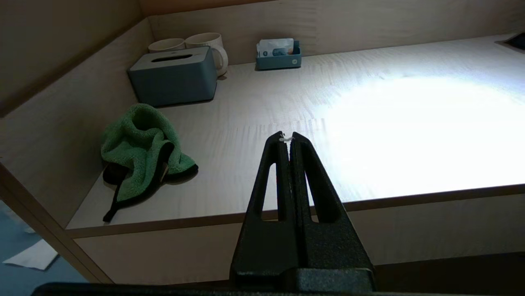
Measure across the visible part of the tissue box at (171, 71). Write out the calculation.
Real size ≈ 11.9 cm
Opposite edges: (169, 51), (176, 103)
Size in the image = √((176 − 169)² + (103 − 51)²) = 52 px
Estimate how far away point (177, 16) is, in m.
0.663
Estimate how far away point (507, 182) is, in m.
0.331
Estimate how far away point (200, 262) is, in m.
0.397
